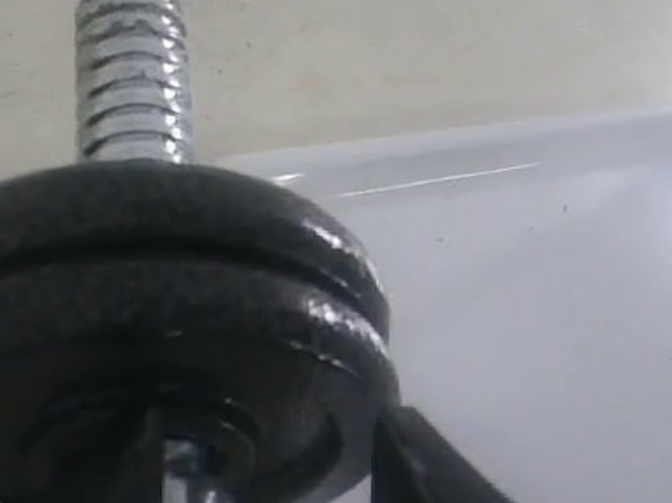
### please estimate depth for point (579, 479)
Roughly 0.248 meters.

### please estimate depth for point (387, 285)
Roughly 0.251 meters.

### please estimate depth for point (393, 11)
Roughly 0.306 meters.

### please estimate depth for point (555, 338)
Roughly 0.269 meters.

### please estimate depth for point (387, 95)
Roughly 0.287 meters.

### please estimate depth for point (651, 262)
Roughly 0.304 meters.

